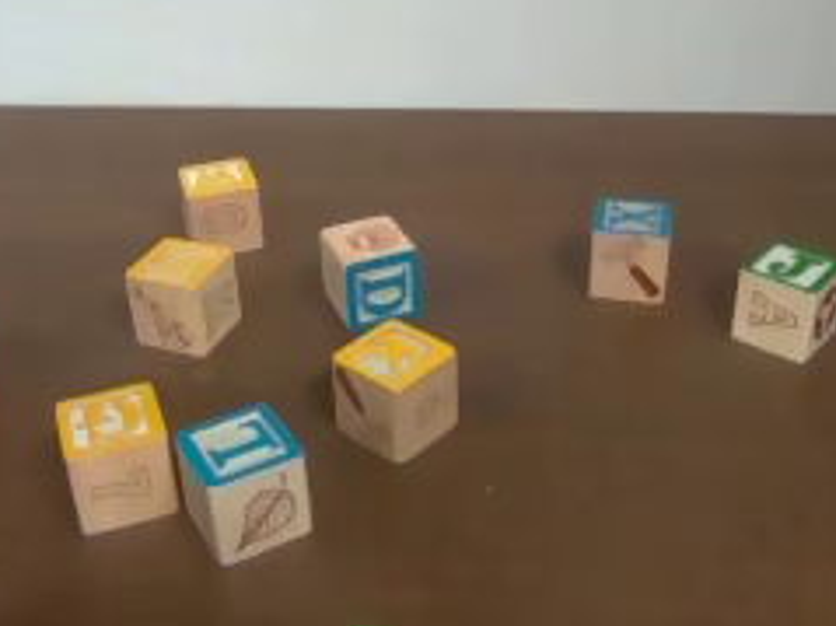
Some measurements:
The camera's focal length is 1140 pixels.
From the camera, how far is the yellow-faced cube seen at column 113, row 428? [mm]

~343 millimeters

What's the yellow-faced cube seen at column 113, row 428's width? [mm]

~30 millimeters

